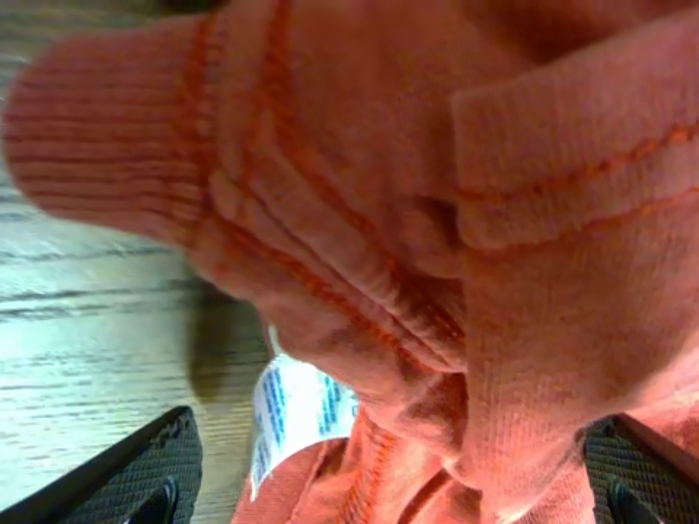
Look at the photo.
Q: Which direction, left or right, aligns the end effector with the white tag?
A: left
